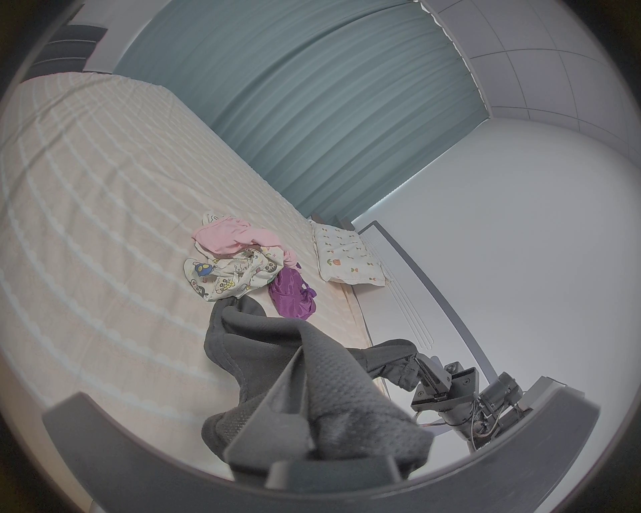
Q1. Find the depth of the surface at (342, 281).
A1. The distance between the camera and the surface at (342, 281) comes out to 94.1 cm.

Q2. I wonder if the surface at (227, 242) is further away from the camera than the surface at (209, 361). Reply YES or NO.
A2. YES

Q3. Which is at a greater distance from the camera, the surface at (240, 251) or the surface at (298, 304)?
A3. From the camera's viewpoint, the farther of the surface at (240, 251) and the surface at (298, 304) is the surface at (298, 304).

